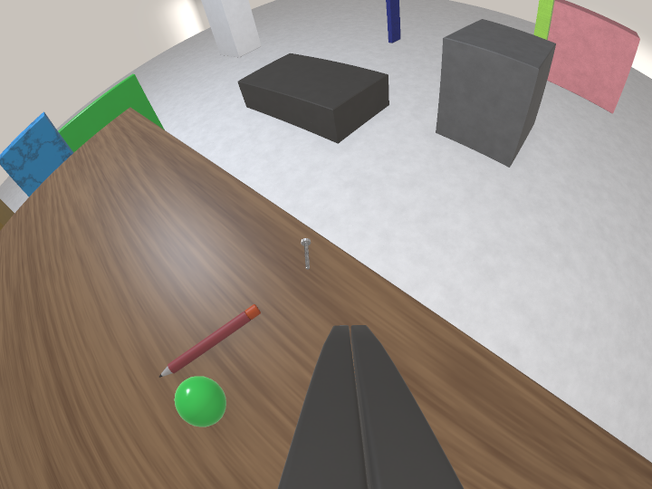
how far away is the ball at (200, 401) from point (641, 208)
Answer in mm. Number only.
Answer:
1914
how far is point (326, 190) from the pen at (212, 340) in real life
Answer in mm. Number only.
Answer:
1114
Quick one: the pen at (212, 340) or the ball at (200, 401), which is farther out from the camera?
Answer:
pen
